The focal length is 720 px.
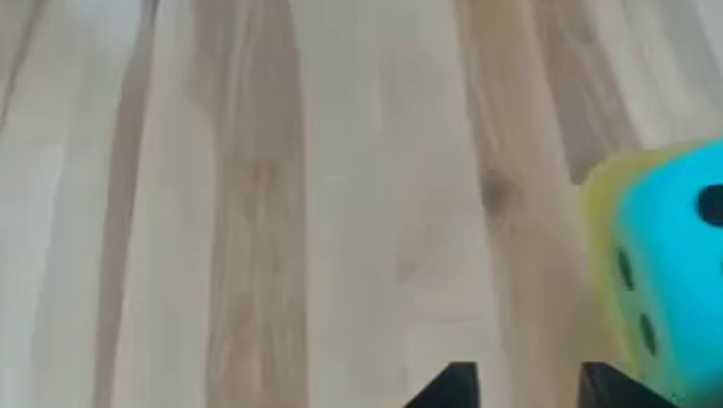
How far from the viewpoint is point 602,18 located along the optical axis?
0.391 metres

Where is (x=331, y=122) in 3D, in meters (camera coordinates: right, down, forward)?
(-0.014, -0.042, 0.394)

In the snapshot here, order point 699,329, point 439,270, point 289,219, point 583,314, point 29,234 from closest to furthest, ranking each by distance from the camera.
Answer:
point 699,329 → point 583,314 → point 439,270 → point 289,219 → point 29,234

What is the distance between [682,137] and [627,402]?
0.289 m

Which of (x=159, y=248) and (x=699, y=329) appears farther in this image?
(x=159, y=248)

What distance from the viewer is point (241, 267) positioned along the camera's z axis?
35.7cm

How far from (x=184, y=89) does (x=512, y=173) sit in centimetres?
19.6

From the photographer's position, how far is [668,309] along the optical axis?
0.220 metres

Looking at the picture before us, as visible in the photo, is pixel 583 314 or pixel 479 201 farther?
pixel 479 201

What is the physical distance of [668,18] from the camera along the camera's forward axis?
0.381m

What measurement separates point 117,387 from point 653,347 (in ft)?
0.771

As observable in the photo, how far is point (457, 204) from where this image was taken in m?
0.348

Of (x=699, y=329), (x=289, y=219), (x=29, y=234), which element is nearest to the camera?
(x=699, y=329)

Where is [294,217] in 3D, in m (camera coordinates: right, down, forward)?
(-0.032, 0.007, 0.366)

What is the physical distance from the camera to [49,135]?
43.5 centimetres

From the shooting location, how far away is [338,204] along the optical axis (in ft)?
1.195

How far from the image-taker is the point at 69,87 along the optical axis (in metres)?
0.454

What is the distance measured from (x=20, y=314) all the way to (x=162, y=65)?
161 mm

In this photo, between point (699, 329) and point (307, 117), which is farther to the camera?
point (307, 117)

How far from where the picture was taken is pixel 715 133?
1.101ft

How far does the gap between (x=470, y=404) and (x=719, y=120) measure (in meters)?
0.306

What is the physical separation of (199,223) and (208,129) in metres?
0.061

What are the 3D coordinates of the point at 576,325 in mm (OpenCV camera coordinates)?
(93, 52, 300)
